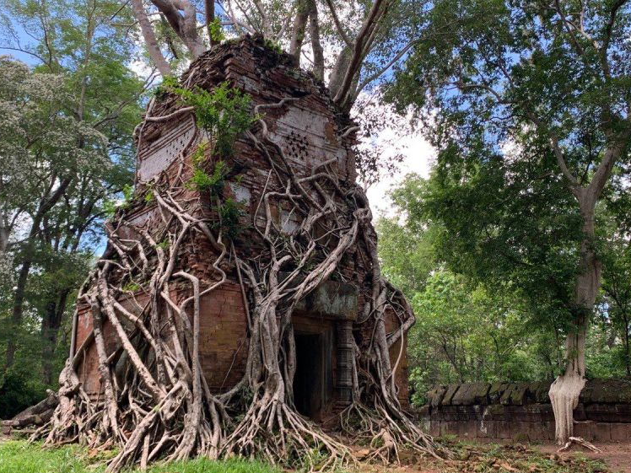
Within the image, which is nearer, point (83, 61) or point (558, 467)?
point (558, 467)

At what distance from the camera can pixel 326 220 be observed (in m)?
7.93

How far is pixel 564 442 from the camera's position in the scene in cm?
950

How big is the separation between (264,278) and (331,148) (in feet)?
9.37

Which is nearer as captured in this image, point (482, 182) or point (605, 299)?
point (482, 182)

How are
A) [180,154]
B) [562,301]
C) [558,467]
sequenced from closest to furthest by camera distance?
[558,467] < [180,154] < [562,301]

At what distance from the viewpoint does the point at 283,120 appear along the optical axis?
8.20 m

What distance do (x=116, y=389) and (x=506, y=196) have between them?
8211 mm

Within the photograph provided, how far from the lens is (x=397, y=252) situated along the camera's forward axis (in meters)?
23.5

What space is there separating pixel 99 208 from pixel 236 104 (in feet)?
47.3

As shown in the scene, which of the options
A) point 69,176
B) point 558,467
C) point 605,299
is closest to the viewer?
point 558,467

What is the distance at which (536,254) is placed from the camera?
10.3 m

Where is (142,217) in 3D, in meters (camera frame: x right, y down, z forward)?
(-2.41, -0.26, 8.06)

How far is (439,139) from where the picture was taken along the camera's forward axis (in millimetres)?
12252

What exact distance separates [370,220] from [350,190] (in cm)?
54

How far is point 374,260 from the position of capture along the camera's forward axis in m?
8.18

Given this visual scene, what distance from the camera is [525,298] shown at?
35.0 feet

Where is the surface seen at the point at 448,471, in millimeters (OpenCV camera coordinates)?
(1187, 2105, 5199)

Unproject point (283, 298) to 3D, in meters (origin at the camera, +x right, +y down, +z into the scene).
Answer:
(-0.36, 0.70, 6.53)

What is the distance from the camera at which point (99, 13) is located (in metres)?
19.3

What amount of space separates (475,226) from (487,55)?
3.46 meters

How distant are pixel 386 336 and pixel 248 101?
3.58 metres

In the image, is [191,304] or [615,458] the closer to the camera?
[191,304]
